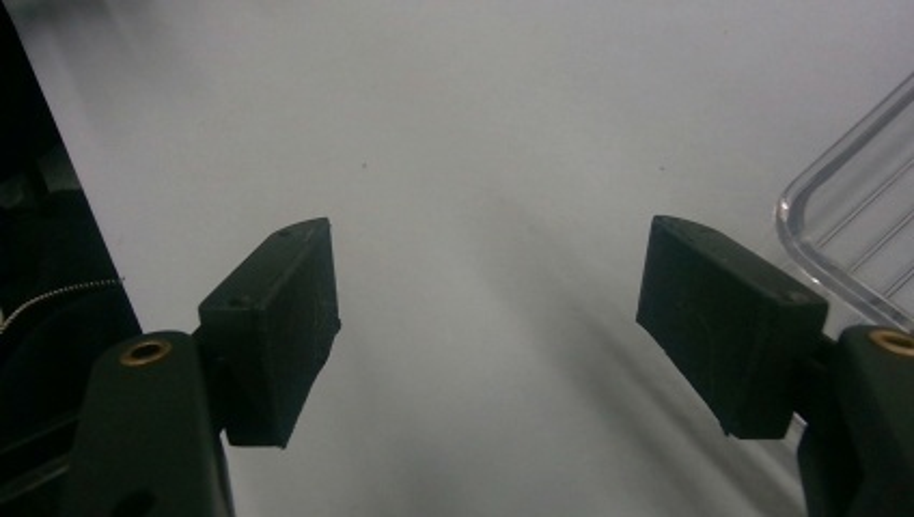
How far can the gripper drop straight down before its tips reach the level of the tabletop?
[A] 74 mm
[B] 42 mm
B

